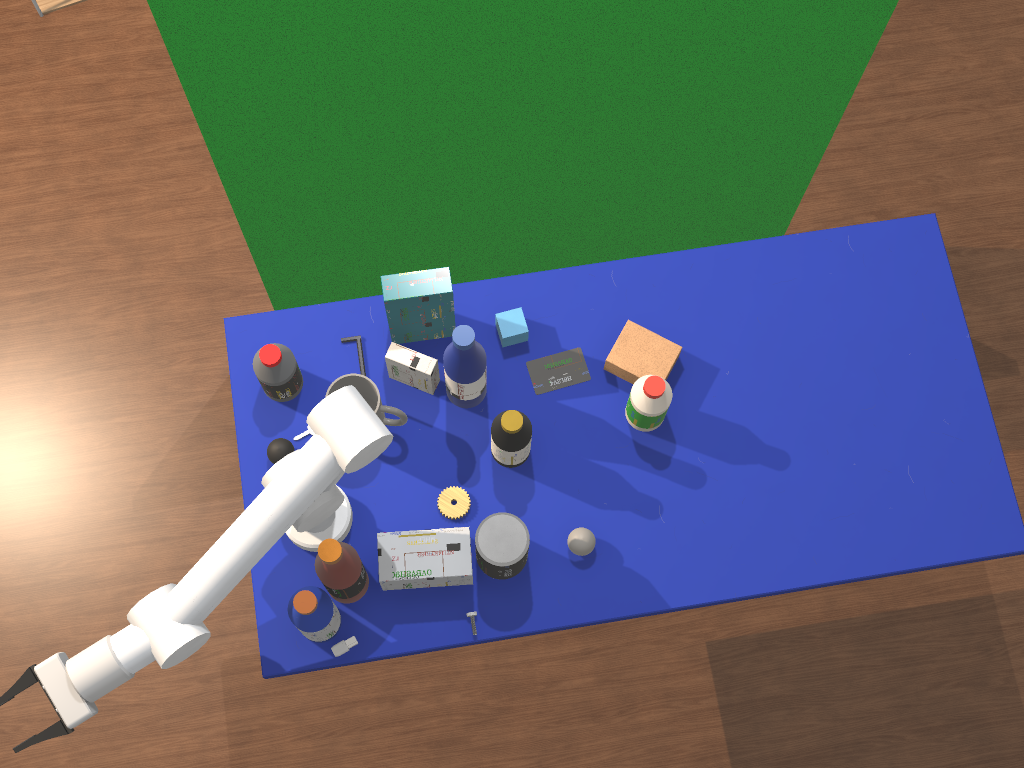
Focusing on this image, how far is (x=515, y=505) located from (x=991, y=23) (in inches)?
79.56

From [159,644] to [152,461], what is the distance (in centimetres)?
121.7

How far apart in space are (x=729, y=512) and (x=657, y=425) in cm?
16.2

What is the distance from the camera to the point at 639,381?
1.957m

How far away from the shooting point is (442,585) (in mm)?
1952

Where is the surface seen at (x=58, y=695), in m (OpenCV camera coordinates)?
(-0.585, 0.402, 1.790)

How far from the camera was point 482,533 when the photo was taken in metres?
1.873

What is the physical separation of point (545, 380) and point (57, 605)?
1343 mm

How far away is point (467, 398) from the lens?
6.550 ft

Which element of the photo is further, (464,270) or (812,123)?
(464,270)

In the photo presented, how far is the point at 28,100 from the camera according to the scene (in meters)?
3.206

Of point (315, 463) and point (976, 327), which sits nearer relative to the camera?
point (315, 463)

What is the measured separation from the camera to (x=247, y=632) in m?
2.836

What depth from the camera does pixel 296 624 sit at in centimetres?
181.6

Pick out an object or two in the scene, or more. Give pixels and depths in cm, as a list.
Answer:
- plug (344,646): 192.0 cm
- box (641,354): 202.7 cm

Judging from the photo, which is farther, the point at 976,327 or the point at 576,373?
the point at 976,327

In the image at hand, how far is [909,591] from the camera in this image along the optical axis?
2882mm

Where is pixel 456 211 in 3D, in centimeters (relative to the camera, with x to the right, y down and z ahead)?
(-10.7, -33.1, 266.3)
